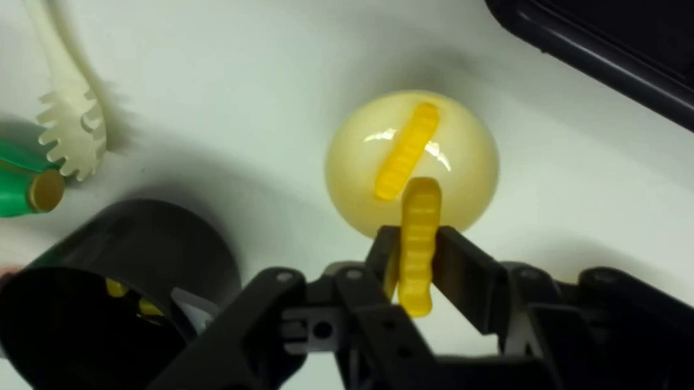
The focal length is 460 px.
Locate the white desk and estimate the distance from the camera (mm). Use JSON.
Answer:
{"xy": [208, 62], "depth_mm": 240}

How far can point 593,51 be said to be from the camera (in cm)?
18.9

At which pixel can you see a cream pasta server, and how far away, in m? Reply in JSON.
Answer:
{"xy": [72, 124], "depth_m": 0.254}

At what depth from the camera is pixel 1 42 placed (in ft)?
0.81

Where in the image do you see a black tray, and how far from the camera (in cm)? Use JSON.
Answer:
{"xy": [626, 55], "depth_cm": 19.2}

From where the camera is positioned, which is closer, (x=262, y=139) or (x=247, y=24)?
(x=247, y=24)

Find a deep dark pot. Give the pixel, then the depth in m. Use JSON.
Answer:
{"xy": [145, 237], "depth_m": 0.247}

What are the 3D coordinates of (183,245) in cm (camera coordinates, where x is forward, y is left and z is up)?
(25.8, 9.4, -2.9)

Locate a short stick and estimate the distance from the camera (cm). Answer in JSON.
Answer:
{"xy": [419, 243], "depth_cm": 15.8}

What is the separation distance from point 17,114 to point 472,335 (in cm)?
28.4

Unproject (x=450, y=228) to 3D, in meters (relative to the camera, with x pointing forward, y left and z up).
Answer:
(0.161, -0.036, -0.012)

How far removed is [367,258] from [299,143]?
13.0 cm

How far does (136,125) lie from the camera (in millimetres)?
263

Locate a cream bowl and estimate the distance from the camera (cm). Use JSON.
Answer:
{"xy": [357, 162], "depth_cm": 24.3}

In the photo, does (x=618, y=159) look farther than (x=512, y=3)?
Yes

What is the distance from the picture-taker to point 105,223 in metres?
0.26

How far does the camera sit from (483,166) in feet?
0.73

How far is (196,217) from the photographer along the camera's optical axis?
28.6 centimetres

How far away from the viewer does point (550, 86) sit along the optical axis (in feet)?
0.75

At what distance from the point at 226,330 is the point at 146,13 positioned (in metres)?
0.20

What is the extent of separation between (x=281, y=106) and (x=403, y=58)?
6.9cm

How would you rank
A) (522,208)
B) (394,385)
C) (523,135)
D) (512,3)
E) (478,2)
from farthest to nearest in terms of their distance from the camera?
(522,208) → (523,135) → (478,2) → (512,3) → (394,385)

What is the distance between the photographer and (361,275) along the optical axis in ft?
0.41
